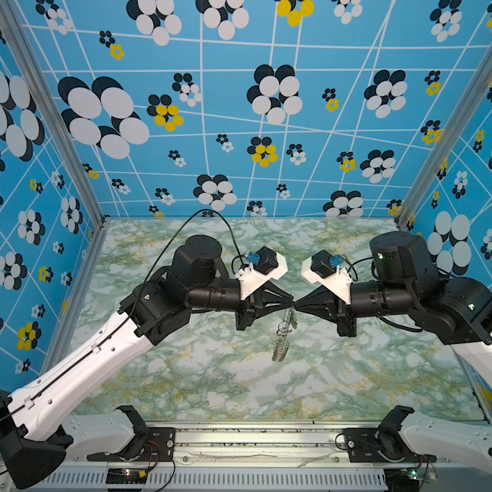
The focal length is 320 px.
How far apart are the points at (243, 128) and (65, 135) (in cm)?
54.9
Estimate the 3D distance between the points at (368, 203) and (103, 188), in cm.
98.9
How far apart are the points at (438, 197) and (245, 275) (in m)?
0.902
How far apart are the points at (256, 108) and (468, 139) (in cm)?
61.9
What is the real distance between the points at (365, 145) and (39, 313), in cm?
111.8
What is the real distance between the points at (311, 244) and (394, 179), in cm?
36.7
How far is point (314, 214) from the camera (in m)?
1.255
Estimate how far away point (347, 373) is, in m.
0.859
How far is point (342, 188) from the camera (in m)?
1.158
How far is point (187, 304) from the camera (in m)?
0.481
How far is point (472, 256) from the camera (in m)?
0.906
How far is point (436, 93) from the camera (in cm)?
89.5
